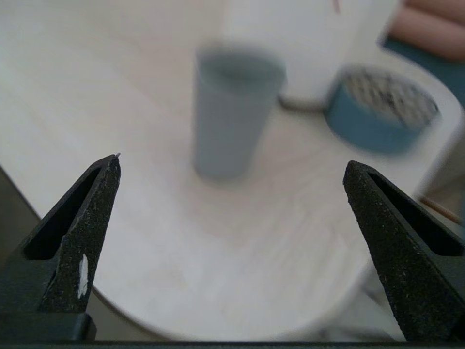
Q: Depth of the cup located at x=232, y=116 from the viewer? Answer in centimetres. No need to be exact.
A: 26
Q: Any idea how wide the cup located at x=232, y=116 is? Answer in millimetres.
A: 65
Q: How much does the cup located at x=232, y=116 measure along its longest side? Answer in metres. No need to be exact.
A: 0.12
